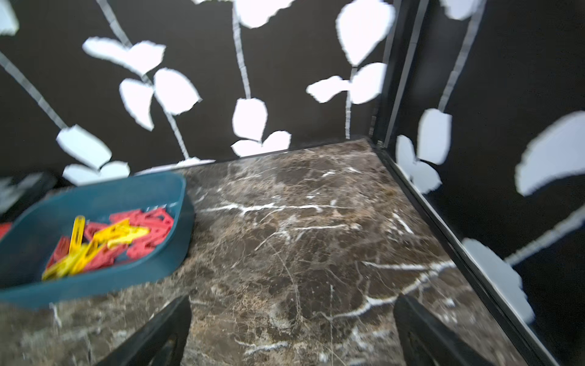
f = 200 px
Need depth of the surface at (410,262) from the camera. About 28 cm.
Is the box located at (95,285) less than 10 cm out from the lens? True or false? False.
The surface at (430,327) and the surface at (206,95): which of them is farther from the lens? The surface at (206,95).
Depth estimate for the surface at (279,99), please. About 44 cm.
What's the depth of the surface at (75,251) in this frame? About 32 cm.
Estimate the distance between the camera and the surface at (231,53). About 37 cm.
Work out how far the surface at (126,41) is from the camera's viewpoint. About 34 cm.
